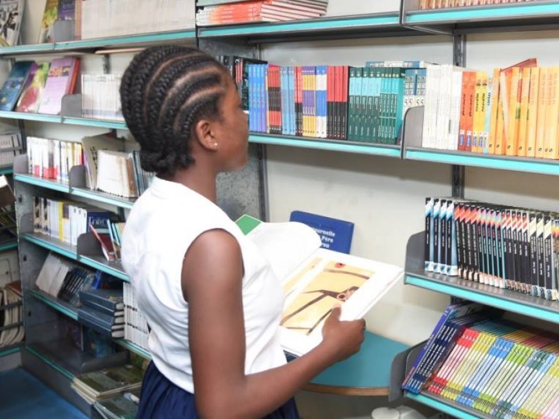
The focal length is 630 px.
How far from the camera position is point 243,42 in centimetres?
262

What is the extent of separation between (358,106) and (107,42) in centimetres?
138

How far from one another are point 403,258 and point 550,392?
2.56 feet

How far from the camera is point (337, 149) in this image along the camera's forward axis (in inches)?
81.1

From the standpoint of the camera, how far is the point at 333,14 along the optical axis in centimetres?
239

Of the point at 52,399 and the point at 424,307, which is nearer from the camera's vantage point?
the point at 424,307

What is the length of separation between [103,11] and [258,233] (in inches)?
69.9

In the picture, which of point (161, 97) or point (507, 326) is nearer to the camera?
point (161, 97)

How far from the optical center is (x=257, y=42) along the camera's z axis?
8.69 ft

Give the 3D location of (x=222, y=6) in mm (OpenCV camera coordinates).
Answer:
(-207, -731, 2281)

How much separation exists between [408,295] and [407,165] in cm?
49

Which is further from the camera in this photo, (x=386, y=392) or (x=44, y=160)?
(x=44, y=160)

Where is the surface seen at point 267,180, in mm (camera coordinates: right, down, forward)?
(-54, -128, 2816)

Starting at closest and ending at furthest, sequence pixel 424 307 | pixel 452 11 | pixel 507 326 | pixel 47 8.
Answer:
1. pixel 452 11
2. pixel 507 326
3. pixel 424 307
4. pixel 47 8

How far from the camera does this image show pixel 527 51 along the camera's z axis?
6.16 ft

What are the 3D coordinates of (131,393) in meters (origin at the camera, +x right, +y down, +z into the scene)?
(-0.76, 0.95, 3.28)

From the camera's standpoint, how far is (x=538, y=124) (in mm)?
1596

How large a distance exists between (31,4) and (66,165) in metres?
1.10

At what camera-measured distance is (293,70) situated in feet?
7.17

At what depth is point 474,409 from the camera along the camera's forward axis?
183 centimetres

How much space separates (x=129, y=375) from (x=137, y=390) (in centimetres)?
20

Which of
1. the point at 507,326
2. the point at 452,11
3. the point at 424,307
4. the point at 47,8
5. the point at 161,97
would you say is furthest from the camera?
the point at 47,8

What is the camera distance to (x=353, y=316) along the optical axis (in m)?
1.45
